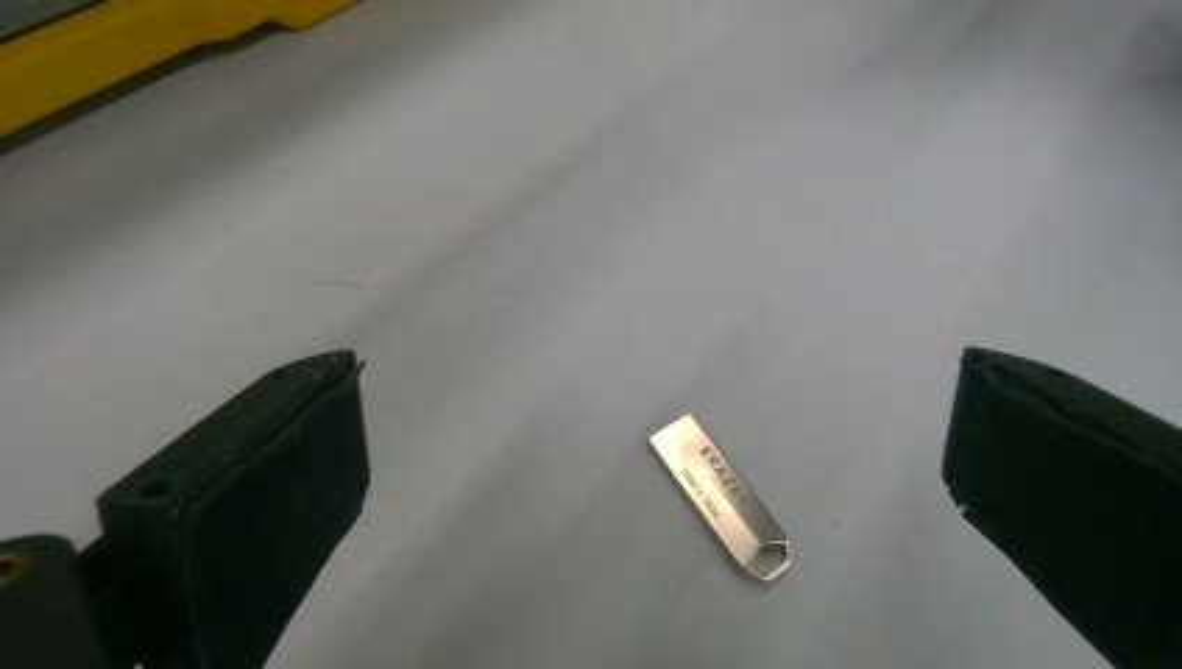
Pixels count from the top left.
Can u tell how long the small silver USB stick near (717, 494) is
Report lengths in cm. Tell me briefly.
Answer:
Measured end to end, the small silver USB stick near (717, 494) is approximately 3.9 cm.
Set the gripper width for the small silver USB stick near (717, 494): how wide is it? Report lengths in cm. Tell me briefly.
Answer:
The breadth of the small silver USB stick near (717, 494) is about 1.3 cm.
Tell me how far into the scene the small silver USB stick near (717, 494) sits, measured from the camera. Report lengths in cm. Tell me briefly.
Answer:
Along the camera's viewing axis, the small silver USB stick near (717, 494) is 13.0 cm out.
